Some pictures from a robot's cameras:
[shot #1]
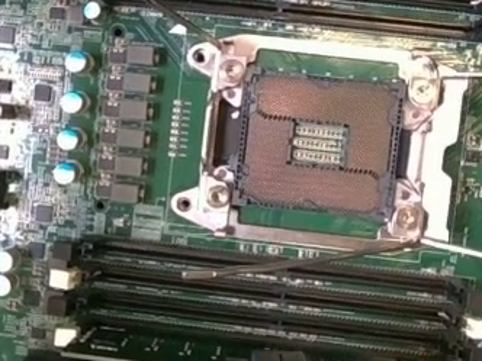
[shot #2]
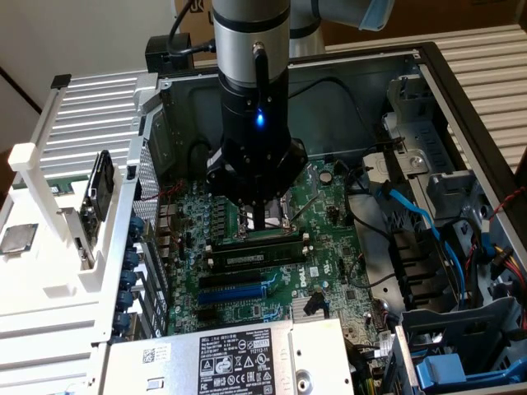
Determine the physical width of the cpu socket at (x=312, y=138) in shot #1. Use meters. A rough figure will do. about 0.06 m
